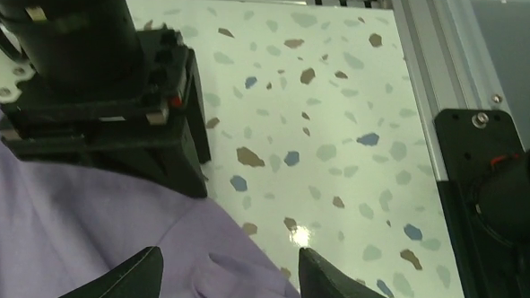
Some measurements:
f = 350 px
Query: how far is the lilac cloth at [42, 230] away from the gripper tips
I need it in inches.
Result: 7.1
